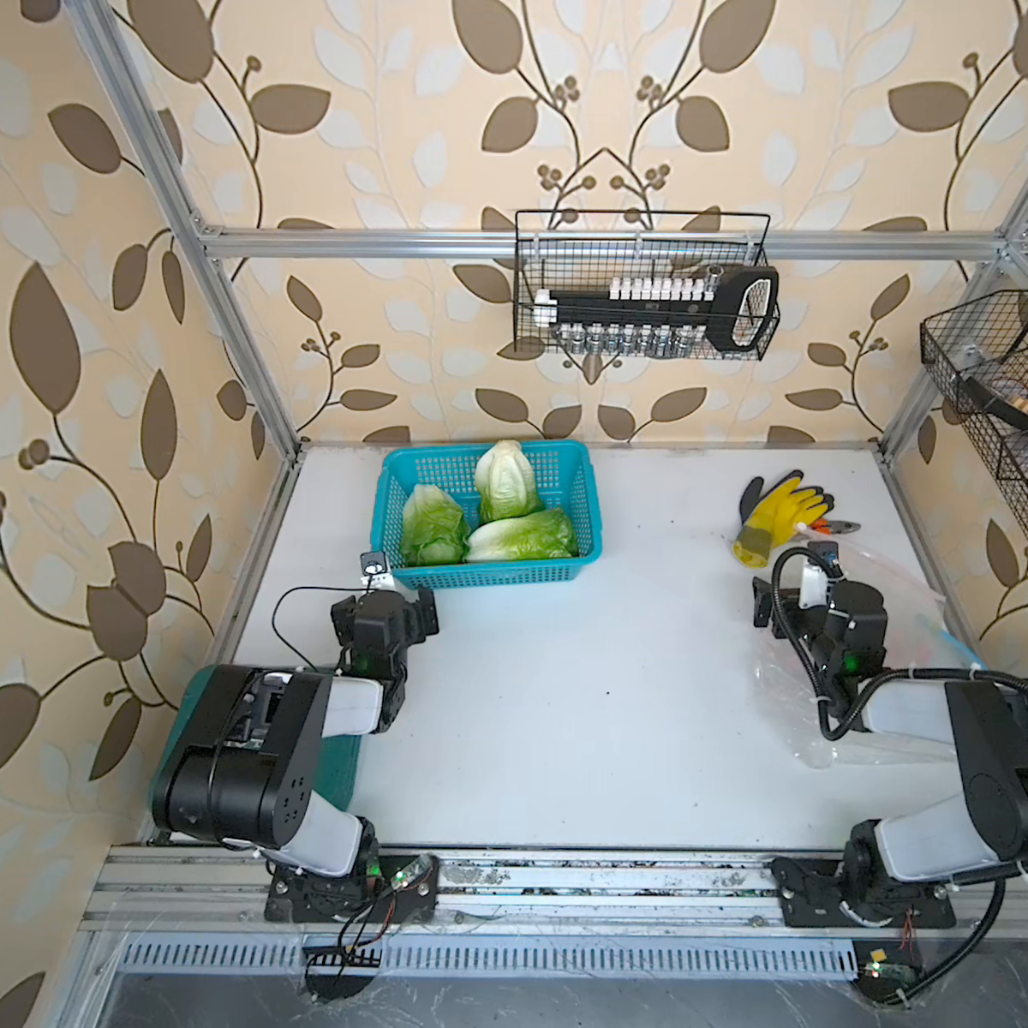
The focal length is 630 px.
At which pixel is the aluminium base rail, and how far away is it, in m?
(604, 918), 0.747 m
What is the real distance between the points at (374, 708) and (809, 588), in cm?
56.0
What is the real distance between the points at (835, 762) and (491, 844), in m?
0.464
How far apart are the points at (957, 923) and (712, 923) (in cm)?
28.3
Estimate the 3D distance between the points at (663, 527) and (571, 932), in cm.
61.8
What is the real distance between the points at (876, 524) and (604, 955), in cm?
79.3
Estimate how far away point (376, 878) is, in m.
0.699
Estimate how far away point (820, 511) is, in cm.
108.6
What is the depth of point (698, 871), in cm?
77.1
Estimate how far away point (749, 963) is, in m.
0.710
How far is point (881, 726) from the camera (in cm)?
65.1
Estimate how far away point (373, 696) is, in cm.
67.4
